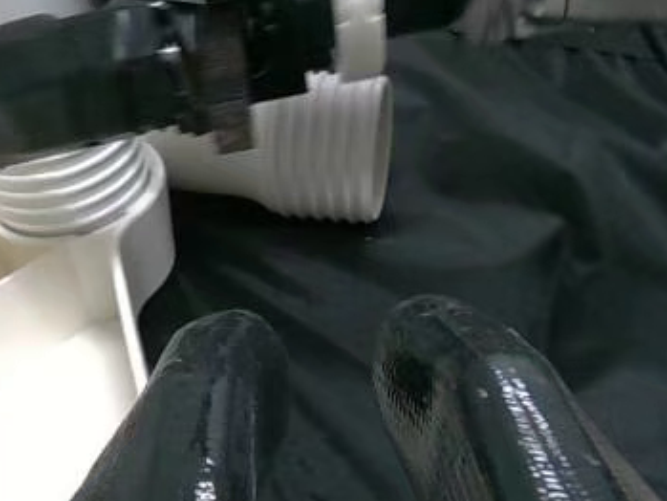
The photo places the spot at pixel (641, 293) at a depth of 10 inches.
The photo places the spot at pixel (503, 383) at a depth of 3 inches.
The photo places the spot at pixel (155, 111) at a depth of 6 inches.
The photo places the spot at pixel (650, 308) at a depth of 10 inches.
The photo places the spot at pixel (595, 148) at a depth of 13 inches.
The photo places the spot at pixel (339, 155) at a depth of 10 inches.
